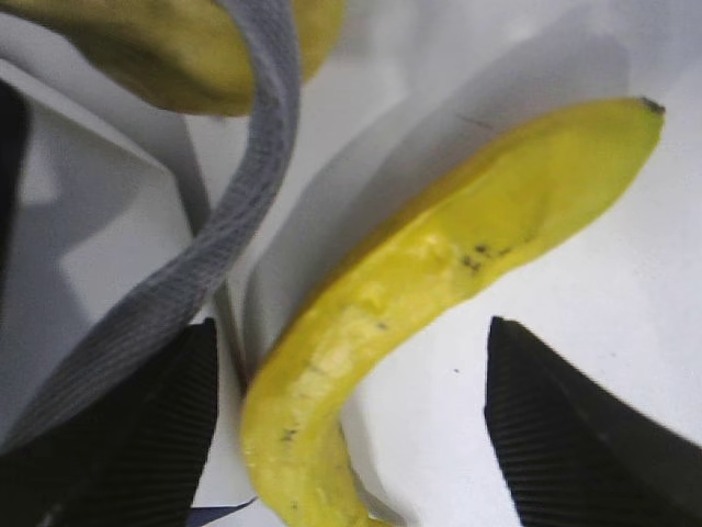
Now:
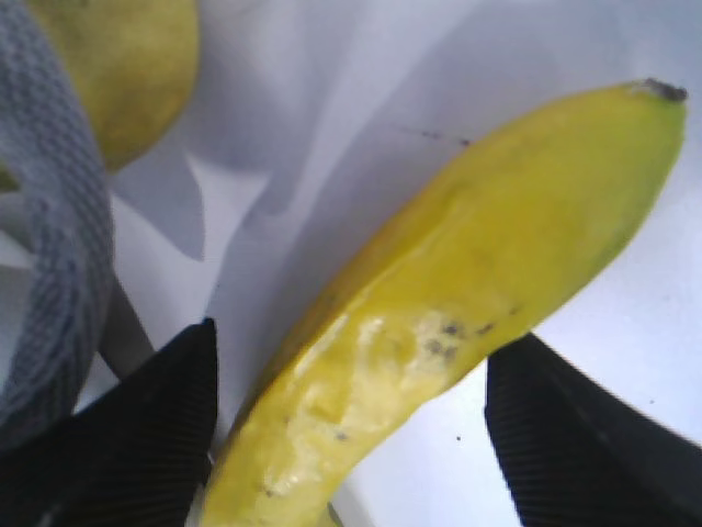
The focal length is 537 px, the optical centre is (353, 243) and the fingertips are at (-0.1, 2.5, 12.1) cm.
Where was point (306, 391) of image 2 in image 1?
[363, 287]
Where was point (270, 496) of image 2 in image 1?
[314, 372]
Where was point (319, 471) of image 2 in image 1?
[358, 354]
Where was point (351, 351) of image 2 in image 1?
[403, 259]
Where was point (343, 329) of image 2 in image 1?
[402, 241]
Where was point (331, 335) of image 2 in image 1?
[393, 245]
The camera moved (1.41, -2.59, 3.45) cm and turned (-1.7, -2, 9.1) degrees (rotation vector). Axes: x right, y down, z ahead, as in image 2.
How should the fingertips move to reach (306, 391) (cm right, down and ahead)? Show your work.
Match in image 1: (363, 287)
Lens distortion: small
With the camera's turn undone = (363, 287) rotated by (1.7, 2, -9.1) degrees = (387, 267)
Disparity in y = 267 - 391 = -124 px
Pixels from centre = 267 - 243 = 24 px
Depth = (focal length × move down - pixels from centre × move ahead) / disparity = (537 × (-2.59) - 24 × 3.45) / (-124) = (-1390.83 - 82.8) / (-124) = -1473.63 / (-124) = 11.9 cm
Right of the camera = (x - centre x) × depth / focal length = (306 - 353) × 11.9 / 537 = -1.0 cm
Down from the camera = (y - centre y) × depth / focal length = (391 - 243) × 11.9 / 537 = 3.3 cm
Offset = (right, down, depth) - fingertips = (-1.0, 3.3, 11.9) - (-0.1, 2.5, 12.1) = (-0.9, 0.8, -0.2) cm
If I closed now, would that point be between the fingertips? yes
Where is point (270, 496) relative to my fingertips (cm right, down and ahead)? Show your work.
Match in image 1: (314, 372)
Lens distortion: small
With the camera's turn undone = (314, 372) rotated by (1.7, 2, -9.1) degrees = (352, 358)
Disparity in y = 358 - 496 = -138 px
Pixels from centre = 358 - 243 = 115 px
Depth = (focal length × move down - pixels from centre × move ahead) / disparity = (537 × (-2.59) - 115 × 3.45) / (-138) = (-1390.83 - 396.75) / (-138) = -1787.58 / (-138) = 13.0 cm
Right of the camera = (x - centre x) × depth / focal length = (270 - 353) × 13.0 / 537 = -2.0 cm
Down from the camera = (y - centre y) × depth / focal length = (496 - 243) × 13.0 / 537 = 6.1 cm
Offset = (right, down, depth) - fingertips = (-2.0, 6.1, 13.0) - (-0.1, 2.5, 12.1) = (-1.9, 3.6, 0.9) cm
If I closed now, would that point be between the fingertips? no
